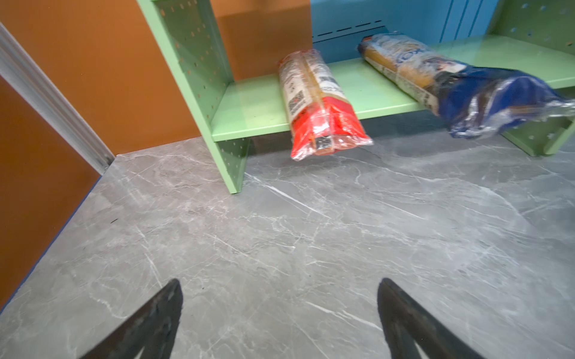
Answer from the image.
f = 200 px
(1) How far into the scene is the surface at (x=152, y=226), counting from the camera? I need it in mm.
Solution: Approx. 358 mm
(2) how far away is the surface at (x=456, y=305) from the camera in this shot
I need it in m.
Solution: Approx. 0.210 m
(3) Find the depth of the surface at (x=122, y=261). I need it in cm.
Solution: Approx. 31.6 cm
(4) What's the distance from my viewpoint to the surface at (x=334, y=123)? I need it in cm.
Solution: Approx. 19.6 cm
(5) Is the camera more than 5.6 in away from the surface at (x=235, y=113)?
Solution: Yes
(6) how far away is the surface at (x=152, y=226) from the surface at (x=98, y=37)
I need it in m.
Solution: Approx. 0.386 m
